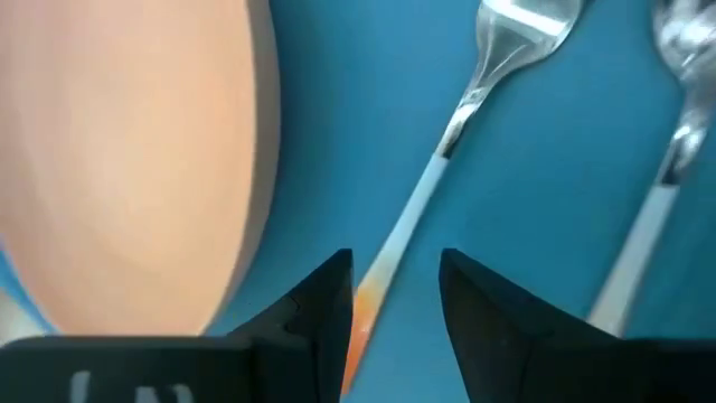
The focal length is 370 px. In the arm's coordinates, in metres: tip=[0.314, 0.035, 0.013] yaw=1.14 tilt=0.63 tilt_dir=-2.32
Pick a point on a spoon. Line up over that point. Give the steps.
Spoon: at (689, 136)
Spot straight below the gripper: (435, 244)
Error right in the image: about 0.066 m
Error up in the image: about 0.039 m
Image right, in the arm's axes = (cos(yaw), sin(yaw)) = (cos(1.14), sin(1.14)) = (0.418, 0.909)
Image up, in the arm's axes = (-sin(yaw), cos(yaw)) = (-0.909, 0.418)
Move = error right * image right + error up * image up = 0.066 * (0.418, 0.909) + 0.039 * (-0.909, 0.418) = (-0.008, 0.076) m
Target = tip + move = (0.314, 0.035) + (-0.008, 0.076) = (0.306, 0.111) m
Distance to move = sqrt((-0.008)^2 + 0.076^2) = 0.076 m
Lined up to begin with (within 0.02 m)? 0.076 >= 0.02, so no
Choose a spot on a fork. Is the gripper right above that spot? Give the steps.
Fork: at (491, 67)
Spot straight below the gripper: (435, 244)
Error right in the image: about 0.017 m
Error up in the image: about 0.059 m
Image right, in the arm's axes = (cos(yaw), sin(yaw)) = (cos(1.14), sin(1.14)) = (0.418, 0.909)
Image up, in the arm's axes = (-sin(yaw), cos(yaw)) = (-0.909, 0.418)
Move = error right * image right + error up * image up = 0.017 * (0.418, 0.909) + 0.059 * (-0.909, 0.418) = (-0.047, 0.040) m
Target = tip + move = (0.314, 0.035) + (-0.047, 0.040) = (0.267, 0.075) m
Distance to move = sqrt((-0.047)^2 + 0.040^2) = 0.062 m
Lined up (within 0.02 m)? 0.062 >= 0.02, so no
